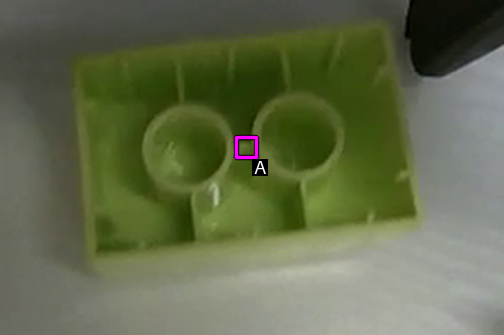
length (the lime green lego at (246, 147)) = 4.7 centimeters
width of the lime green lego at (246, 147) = 3.1 centimeters
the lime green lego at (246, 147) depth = 12.9 centimeters
